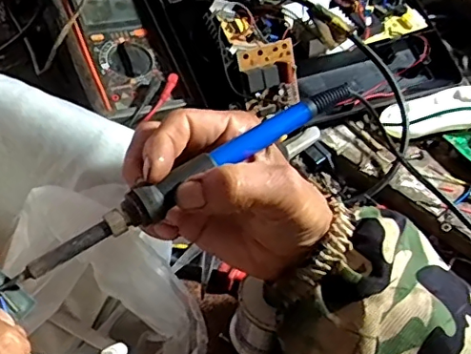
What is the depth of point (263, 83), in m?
0.504
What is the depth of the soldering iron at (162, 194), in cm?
28.2
